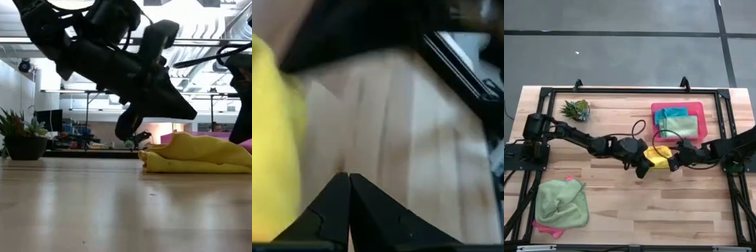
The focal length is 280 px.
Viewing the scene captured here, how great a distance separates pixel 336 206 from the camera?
7.3 cm

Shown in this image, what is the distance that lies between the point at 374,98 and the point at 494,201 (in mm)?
236

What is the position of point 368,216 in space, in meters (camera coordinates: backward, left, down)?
(-0.073, 0.002, 0.023)

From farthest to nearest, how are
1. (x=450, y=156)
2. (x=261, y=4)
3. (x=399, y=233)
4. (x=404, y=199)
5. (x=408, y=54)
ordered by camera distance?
1. (x=408, y=54)
2. (x=450, y=156)
3. (x=404, y=199)
4. (x=261, y=4)
5. (x=399, y=233)

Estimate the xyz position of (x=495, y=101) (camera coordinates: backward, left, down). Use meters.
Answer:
(-0.496, -0.185, -0.039)

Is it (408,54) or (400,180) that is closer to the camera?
(400,180)

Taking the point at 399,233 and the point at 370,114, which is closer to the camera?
the point at 399,233

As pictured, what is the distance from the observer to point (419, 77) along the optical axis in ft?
1.33

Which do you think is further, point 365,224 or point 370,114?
point 370,114

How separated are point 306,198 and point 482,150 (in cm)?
34.8

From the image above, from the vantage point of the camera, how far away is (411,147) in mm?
310

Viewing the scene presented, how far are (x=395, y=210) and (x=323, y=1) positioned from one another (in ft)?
0.44

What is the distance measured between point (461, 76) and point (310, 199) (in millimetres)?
365

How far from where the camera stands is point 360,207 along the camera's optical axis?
0.265ft

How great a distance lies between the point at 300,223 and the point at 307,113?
0.16 metres

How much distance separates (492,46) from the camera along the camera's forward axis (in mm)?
182

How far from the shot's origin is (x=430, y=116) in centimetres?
37.5

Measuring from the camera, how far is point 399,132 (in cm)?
30.5

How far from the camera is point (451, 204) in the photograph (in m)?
0.32

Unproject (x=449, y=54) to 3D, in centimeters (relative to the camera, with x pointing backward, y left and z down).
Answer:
(-47.1, -10.8, -11.0)

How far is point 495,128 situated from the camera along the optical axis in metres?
0.51

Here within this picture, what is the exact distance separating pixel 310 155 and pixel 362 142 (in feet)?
0.20

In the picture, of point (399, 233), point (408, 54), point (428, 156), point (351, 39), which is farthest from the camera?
point (408, 54)
